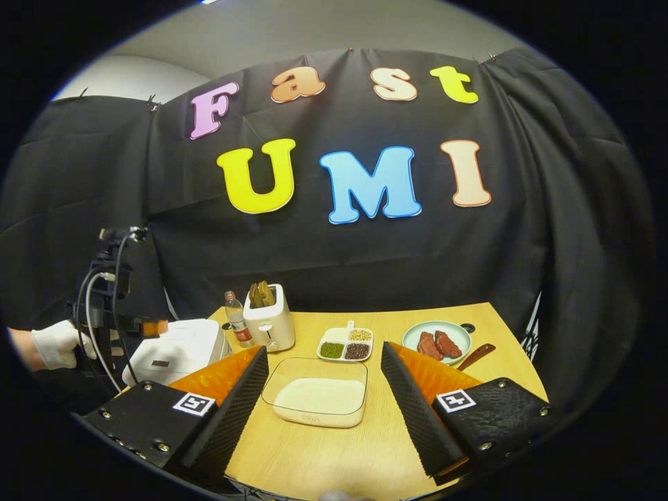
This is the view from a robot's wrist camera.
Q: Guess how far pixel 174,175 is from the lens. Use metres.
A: 0.77 m
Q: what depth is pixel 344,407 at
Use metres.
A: 0.36 m
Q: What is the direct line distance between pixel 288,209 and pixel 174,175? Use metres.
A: 0.59 m
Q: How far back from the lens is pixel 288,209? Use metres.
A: 0.81 m
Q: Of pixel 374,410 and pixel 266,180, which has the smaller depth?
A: pixel 374,410
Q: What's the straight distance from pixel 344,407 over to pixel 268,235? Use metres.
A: 0.70 m
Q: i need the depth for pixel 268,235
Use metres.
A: 0.83 m
